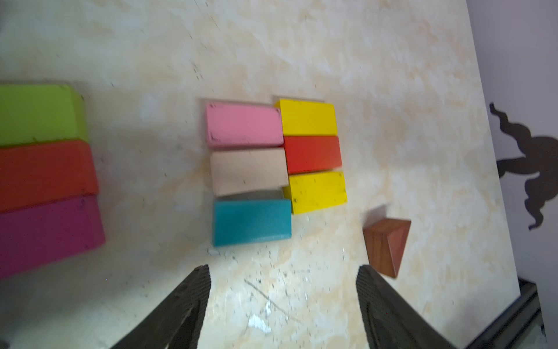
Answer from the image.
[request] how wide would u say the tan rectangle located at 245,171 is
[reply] 29 mm
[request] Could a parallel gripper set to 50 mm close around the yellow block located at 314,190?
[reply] Yep
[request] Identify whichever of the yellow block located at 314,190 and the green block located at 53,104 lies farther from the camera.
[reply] The yellow block
